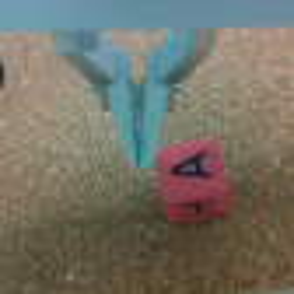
(1) How far should the jaws open to grab the pink block at 190,183? Use a full sentence.
Solution: The pink block at 190,183 has a width of 3.1 centimetres.
